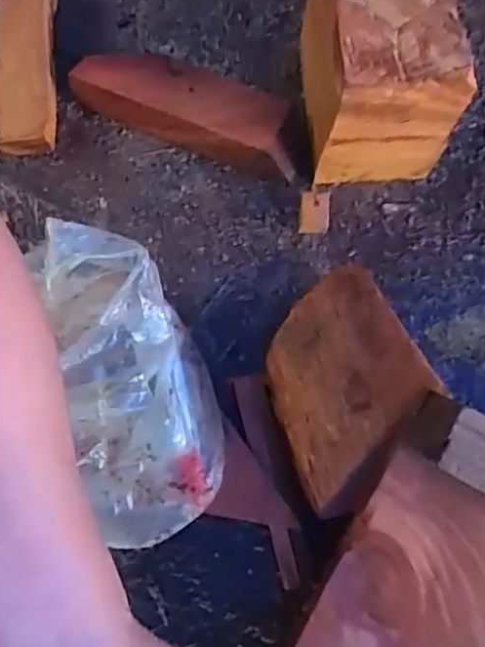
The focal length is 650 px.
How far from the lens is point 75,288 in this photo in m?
0.46

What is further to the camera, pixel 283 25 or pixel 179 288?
pixel 283 25

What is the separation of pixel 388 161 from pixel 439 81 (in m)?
0.11

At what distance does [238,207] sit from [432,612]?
0.32 metres

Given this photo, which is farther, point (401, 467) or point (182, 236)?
point (182, 236)

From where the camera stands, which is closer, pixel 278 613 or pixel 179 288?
pixel 278 613

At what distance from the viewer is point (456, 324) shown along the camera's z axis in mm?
516

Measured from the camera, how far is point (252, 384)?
491 mm

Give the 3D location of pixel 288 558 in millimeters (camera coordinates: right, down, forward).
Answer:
(31, 158, 460)

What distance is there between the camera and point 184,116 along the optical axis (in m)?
0.51

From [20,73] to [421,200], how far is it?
357 mm

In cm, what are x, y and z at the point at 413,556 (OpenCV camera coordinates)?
(9.7, 13.1, 38.8)

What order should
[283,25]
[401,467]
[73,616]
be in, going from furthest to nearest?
[283,25]
[401,467]
[73,616]

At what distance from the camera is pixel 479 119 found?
56.4 centimetres

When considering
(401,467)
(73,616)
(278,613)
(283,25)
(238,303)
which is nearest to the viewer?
(73,616)

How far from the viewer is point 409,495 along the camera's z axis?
38.6 cm

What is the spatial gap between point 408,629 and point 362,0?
38.8 cm

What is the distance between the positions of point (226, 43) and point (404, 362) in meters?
0.34

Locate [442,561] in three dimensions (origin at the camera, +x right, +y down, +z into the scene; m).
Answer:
(0.113, 0.133, 0.387)

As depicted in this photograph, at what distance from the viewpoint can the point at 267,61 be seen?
1.891ft

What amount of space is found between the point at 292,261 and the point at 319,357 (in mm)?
105

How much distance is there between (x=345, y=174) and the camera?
20.85 inches

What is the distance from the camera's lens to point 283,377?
45.9cm
